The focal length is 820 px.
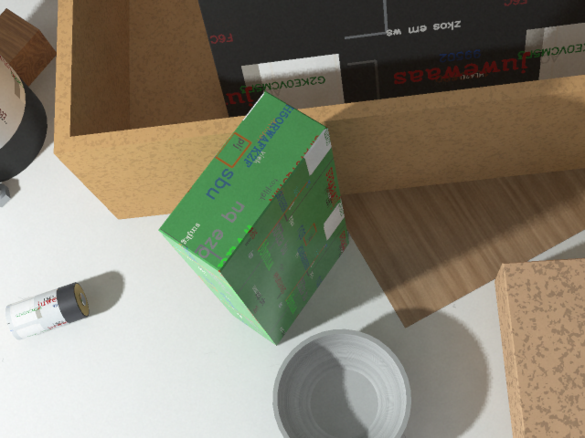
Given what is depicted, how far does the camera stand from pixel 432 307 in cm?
54.8

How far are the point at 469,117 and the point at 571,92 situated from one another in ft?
0.19

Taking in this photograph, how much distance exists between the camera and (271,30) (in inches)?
20.80

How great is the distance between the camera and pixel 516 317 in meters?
0.49

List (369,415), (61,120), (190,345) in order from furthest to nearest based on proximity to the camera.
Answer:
(190,345) → (369,415) → (61,120)

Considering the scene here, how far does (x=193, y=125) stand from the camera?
480mm

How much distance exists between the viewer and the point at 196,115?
0.61 m

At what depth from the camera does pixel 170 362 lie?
0.56 m

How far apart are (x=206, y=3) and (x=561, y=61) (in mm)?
241

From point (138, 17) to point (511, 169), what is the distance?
0.31 meters

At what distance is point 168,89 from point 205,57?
0.124ft

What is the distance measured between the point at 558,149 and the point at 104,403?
0.35 meters

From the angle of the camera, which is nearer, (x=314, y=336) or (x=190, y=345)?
(x=314, y=336)

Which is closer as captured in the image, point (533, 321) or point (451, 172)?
point (533, 321)

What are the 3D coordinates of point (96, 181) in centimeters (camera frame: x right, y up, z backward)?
(-12.7, 2.5, -52.8)

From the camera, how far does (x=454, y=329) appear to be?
0.54 m

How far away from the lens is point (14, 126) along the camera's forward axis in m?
0.58

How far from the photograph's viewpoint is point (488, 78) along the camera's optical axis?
56.2 centimetres

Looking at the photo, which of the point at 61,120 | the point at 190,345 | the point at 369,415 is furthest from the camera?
the point at 190,345

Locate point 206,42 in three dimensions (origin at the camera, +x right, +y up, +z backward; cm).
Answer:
(-6.7, 13.7, -63.4)

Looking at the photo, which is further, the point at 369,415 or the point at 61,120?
the point at 369,415

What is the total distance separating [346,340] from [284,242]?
0.12 meters

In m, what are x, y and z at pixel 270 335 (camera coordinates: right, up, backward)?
(-0.014, -0.074, -0.521)
